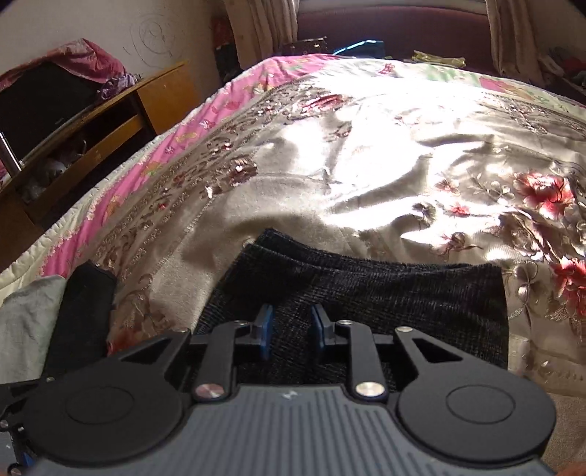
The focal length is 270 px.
measured depth of the wooden desk at pixel (x=110, y=110):
86.4 cm
distance from pixel (x=284, y=228) to the wooden desk at pixel (x=110, y=110):
110.0 cm
pixel (x=449, y=366) depth:
6.0 cm
